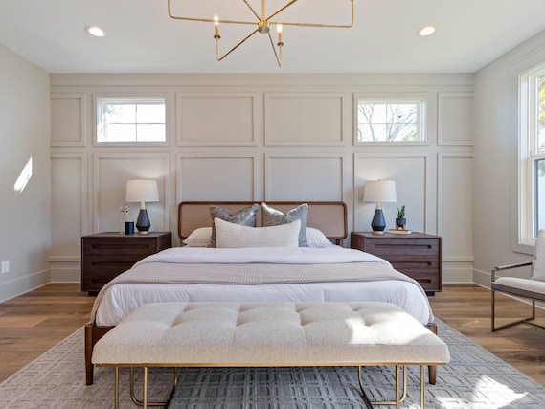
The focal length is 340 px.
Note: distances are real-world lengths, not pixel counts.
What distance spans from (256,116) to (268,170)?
0.69 m

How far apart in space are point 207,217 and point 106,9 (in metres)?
2.34

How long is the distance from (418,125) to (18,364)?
4694mm

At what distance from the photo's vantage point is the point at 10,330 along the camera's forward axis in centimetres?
265

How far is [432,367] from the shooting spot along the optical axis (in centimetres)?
198

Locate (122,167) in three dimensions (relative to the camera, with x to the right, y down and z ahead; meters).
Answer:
(-1.91, -0.47, 4.23)

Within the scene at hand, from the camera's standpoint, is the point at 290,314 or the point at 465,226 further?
the point at 465,226

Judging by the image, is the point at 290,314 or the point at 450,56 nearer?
the point at 290,314

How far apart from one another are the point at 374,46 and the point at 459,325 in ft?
9.16

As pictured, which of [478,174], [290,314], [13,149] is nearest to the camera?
[290,314]

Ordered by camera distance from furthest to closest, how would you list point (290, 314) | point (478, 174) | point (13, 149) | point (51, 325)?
point (478, 174) > point (13, 149) > point (51, 325) > point (290, 314)

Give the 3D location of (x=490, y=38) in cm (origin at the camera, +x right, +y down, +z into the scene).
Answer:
(218, -166, 348)

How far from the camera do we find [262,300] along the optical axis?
200 cm

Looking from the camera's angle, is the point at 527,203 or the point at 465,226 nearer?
the point at 527,203

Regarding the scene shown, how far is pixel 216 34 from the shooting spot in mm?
2224

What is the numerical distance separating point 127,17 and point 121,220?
7.52ft

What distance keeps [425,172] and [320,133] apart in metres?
1.42

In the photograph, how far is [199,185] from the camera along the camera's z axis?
168 inches

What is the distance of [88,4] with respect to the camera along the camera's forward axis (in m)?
2.74

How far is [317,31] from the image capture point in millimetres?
3273

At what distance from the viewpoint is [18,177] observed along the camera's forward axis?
12.0 ft

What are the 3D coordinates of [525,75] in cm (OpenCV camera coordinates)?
(263, -135, 363)

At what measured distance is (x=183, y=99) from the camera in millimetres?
4241
